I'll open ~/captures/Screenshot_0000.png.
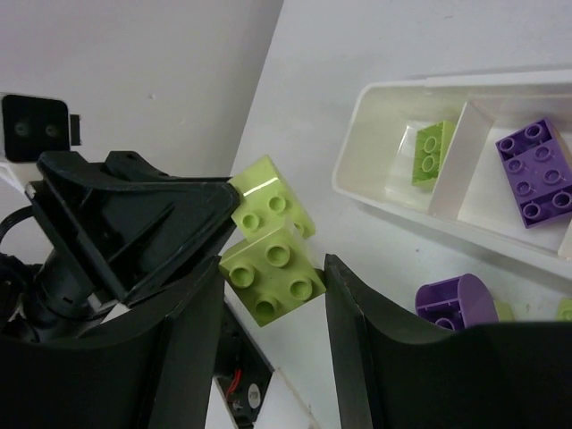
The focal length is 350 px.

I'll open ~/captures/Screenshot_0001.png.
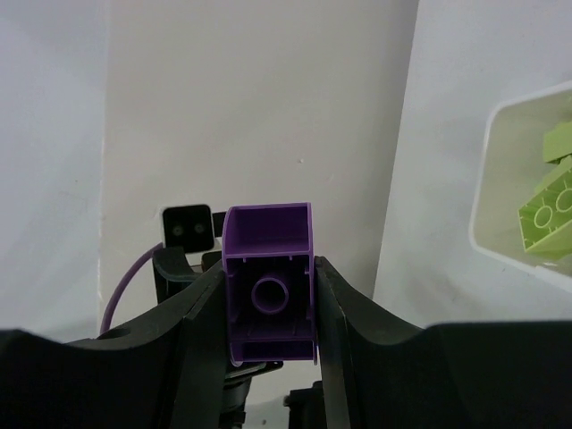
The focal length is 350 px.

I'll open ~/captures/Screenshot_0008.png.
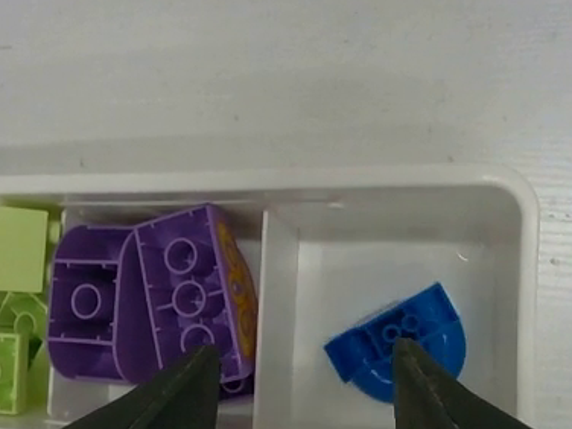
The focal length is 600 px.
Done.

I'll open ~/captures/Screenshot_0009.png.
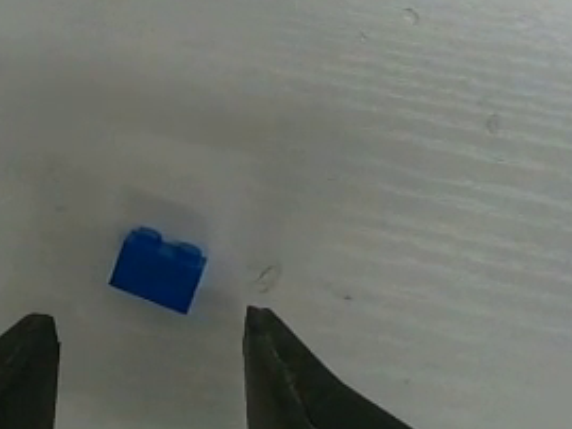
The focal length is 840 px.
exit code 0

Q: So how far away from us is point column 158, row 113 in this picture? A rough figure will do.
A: 15 cm
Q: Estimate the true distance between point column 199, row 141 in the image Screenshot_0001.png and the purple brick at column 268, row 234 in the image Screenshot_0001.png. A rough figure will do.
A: 59 cm
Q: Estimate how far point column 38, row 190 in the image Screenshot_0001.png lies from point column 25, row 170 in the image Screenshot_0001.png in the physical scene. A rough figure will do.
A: 5 cm
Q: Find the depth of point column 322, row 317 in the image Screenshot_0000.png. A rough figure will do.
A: 39 cm
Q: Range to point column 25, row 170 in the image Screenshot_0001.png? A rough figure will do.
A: 70 cm
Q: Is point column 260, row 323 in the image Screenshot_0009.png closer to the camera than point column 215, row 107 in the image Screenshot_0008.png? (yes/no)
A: yes
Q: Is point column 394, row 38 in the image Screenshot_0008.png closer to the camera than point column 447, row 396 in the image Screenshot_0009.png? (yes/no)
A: no
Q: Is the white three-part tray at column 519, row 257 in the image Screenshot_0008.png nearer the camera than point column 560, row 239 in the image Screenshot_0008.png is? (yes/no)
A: yes
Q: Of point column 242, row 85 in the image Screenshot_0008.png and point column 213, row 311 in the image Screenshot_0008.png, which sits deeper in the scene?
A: point column 242, row 85 in the image Screenshot_0008.png
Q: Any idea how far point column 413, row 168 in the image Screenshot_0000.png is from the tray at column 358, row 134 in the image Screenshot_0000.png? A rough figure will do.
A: 6 cm
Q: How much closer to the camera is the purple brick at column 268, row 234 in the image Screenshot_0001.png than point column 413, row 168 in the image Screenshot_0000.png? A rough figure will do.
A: 15 cm
